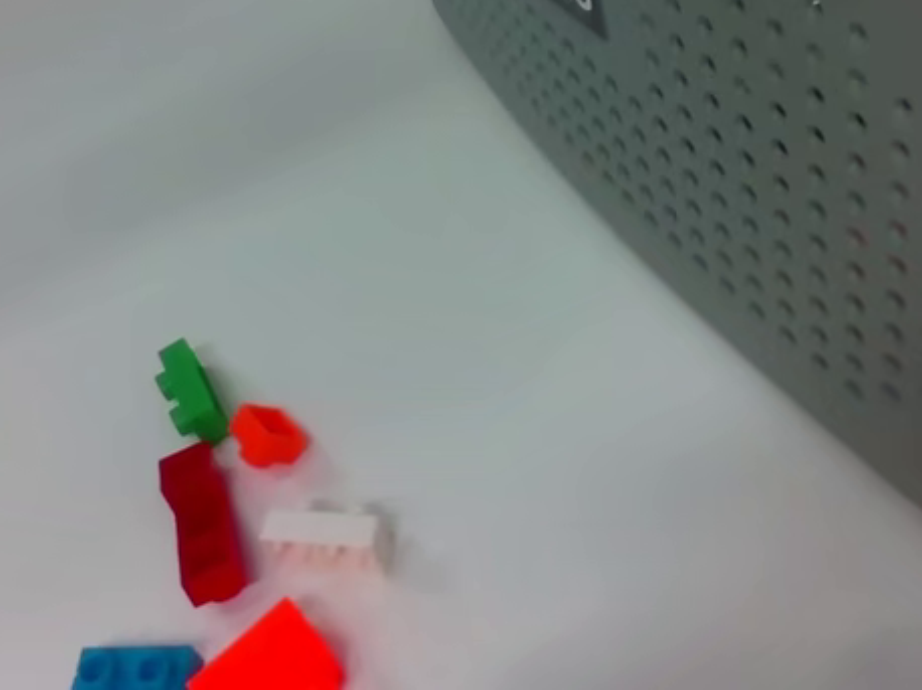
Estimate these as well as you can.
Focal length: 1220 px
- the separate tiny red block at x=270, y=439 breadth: 20 mm.
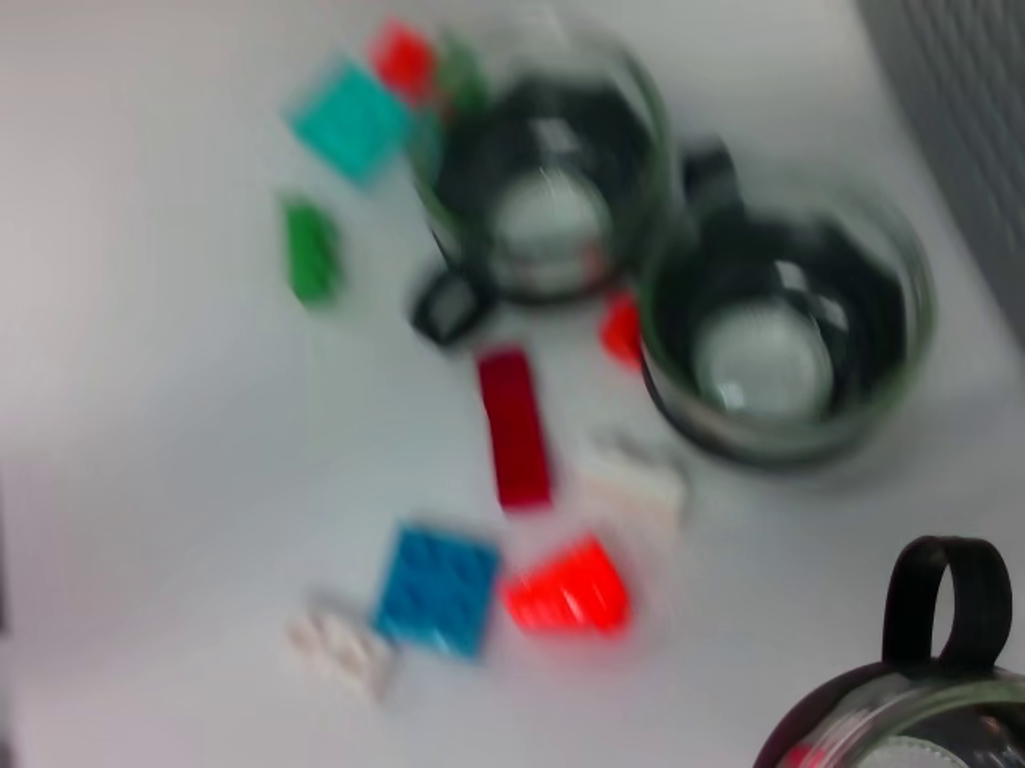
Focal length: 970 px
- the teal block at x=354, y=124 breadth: 33 mm.
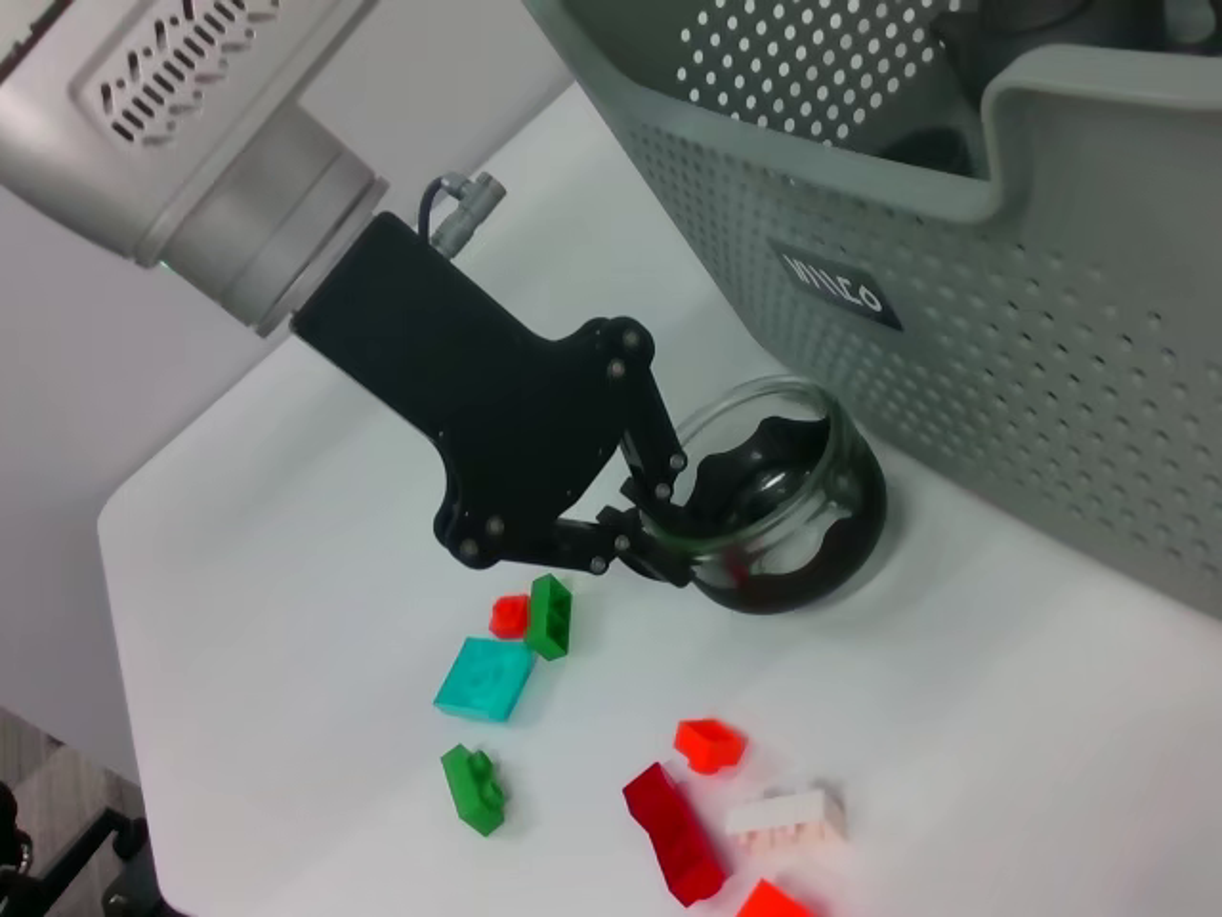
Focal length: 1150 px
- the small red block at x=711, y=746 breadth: 21 mm.
